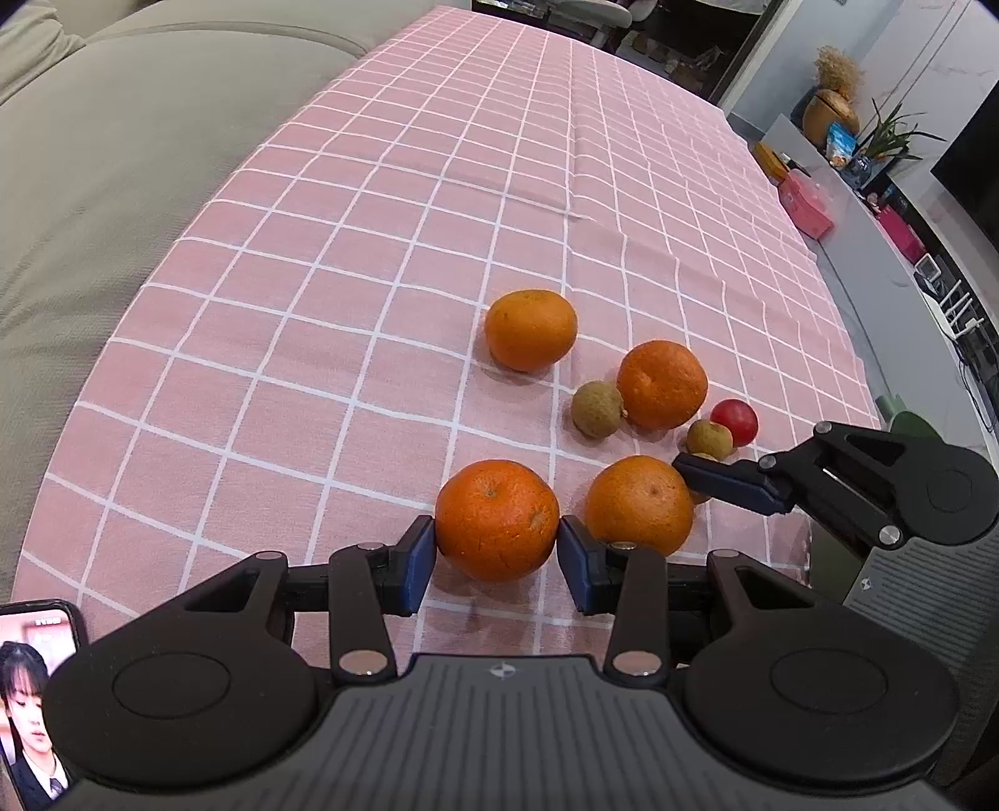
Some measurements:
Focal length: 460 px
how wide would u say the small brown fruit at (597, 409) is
I'd put it at 2.5 centimetres.

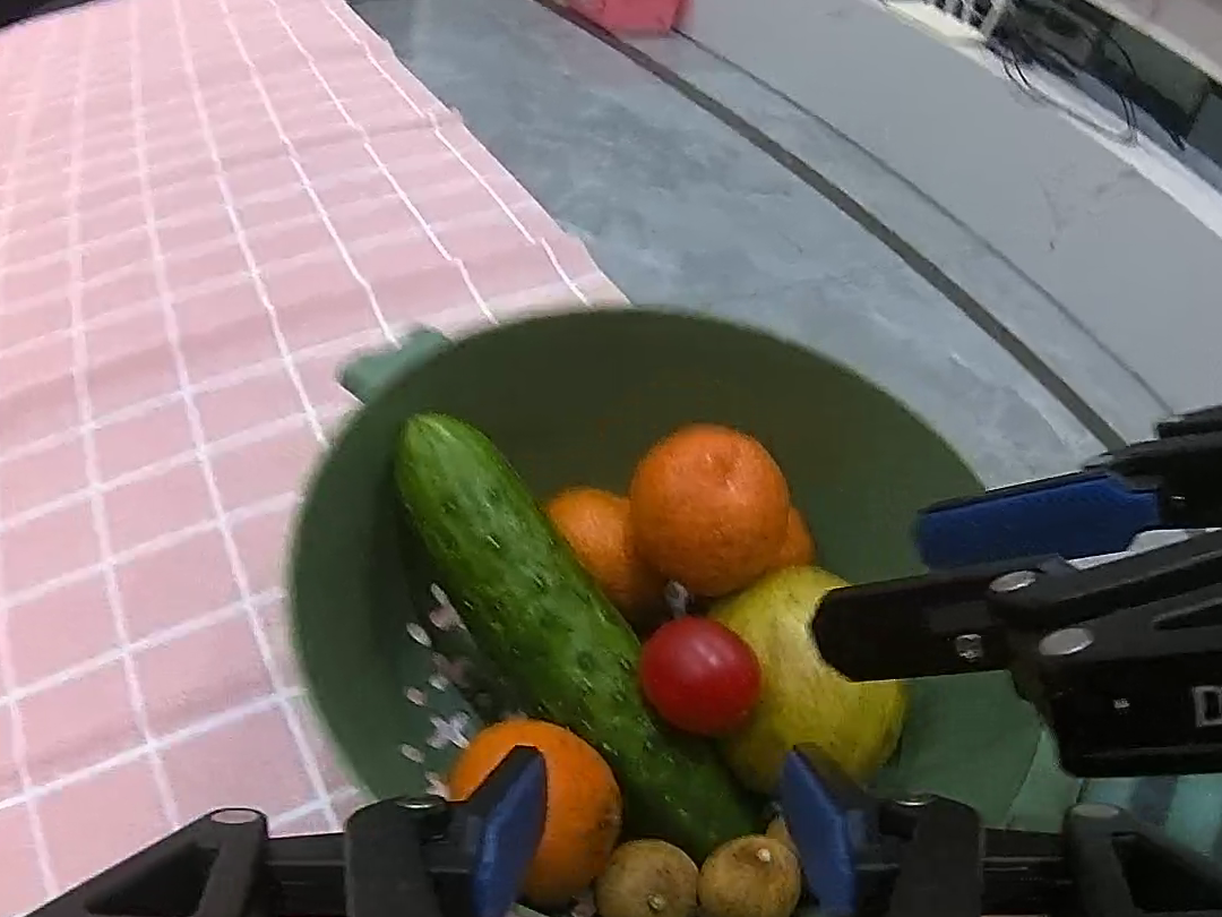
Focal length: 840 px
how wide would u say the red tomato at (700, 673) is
I'd put it at 3.1 centimetres.

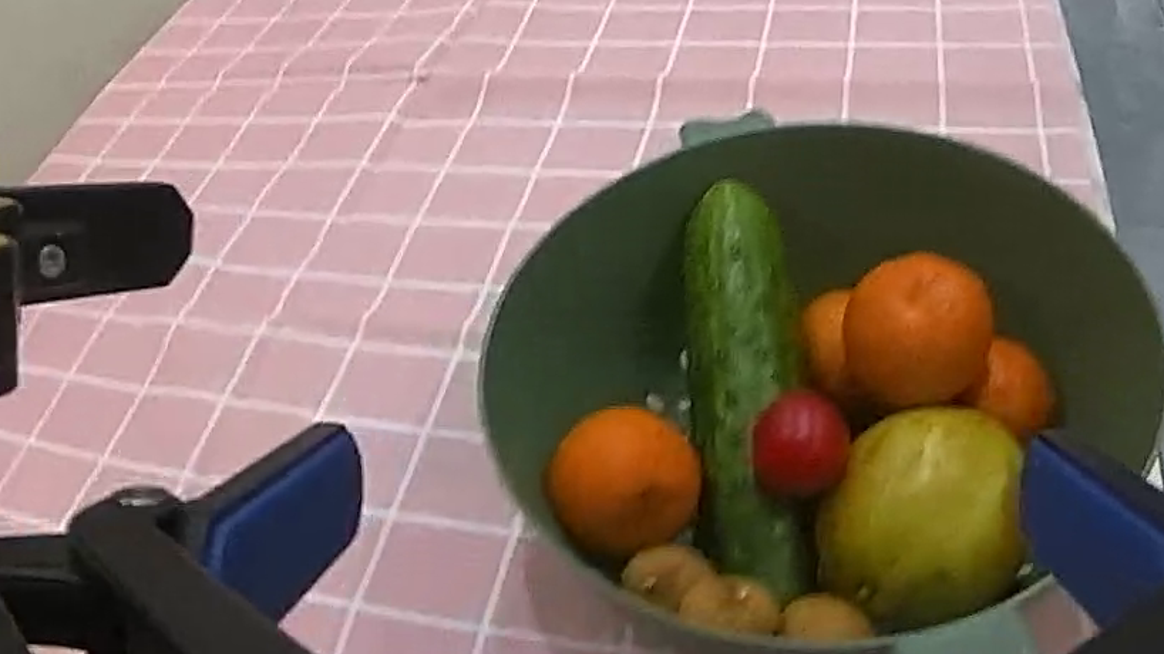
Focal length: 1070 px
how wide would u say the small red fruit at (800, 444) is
I'd put it at 2.7 centimetres.

